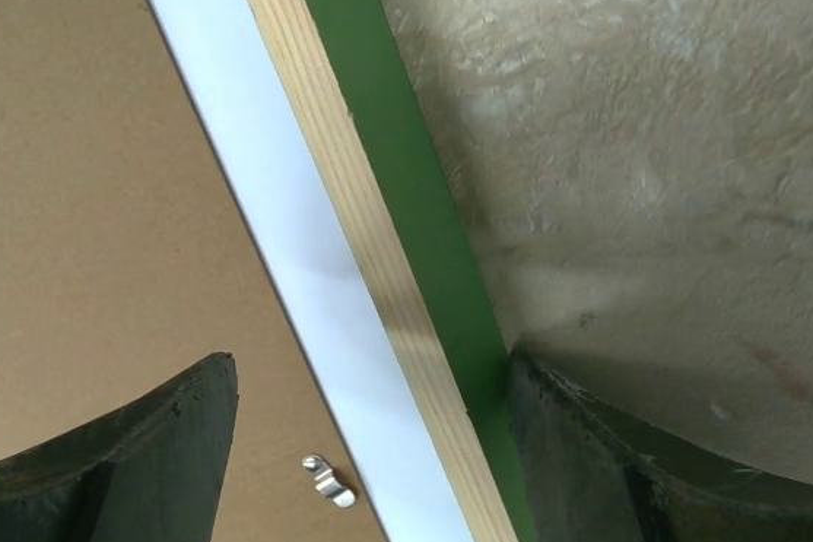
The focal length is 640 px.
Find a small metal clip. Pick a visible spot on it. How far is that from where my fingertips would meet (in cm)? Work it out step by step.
Where the fingertips would meet: at (368, 369), depth: about 14.8 cm
Small metal clip: at (327, 479), depth: about 20.4 cm
Ahead = object depth - fingertip depth = 20.4 - 14.8 = 5.6 cm
Right of the fingertips: about -1.4 cm
Down from the fingertips: about 4.6 cm
Distance = sqrt(ahead^2 + right^2 + down^2) = sqrt(5.6^2 + (-1.4)^2 + 4.6^2) = 7.4 cm
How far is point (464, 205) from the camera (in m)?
0.14
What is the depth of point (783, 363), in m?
0.11
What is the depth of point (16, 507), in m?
0.06
